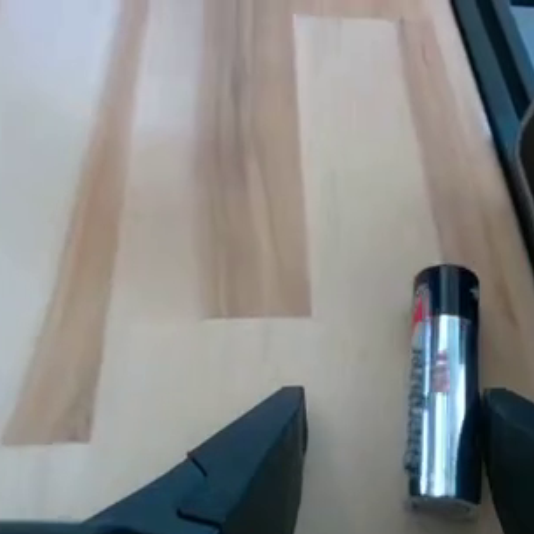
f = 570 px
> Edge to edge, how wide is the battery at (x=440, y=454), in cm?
1.2 cm
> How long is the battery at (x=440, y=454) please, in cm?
4.9 cm
